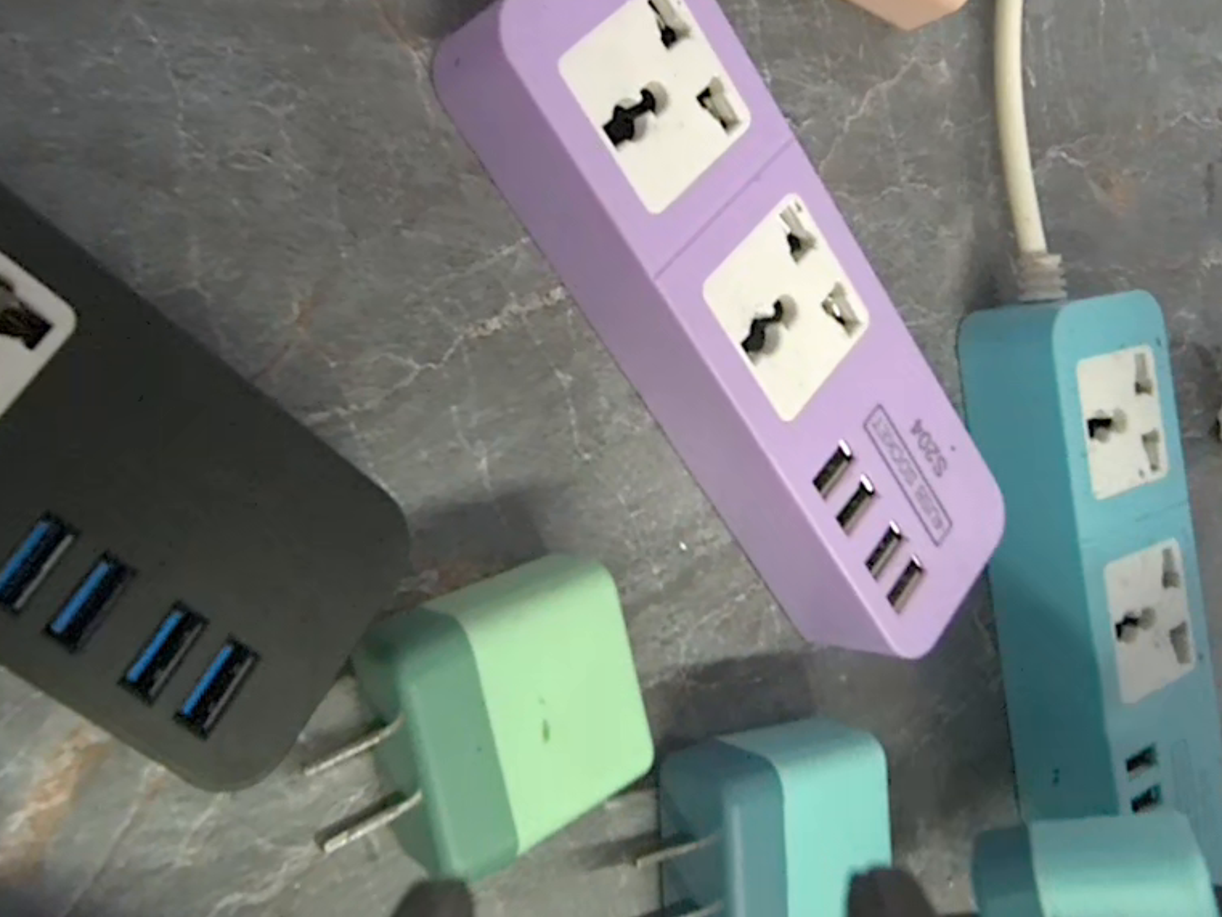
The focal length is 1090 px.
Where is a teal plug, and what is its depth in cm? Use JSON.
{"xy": [776, 800], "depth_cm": 21.9}
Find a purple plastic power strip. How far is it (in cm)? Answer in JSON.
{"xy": [638, 145], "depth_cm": 21.0}
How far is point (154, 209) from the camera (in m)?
0.191
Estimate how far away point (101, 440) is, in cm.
15.7
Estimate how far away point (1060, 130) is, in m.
0.330
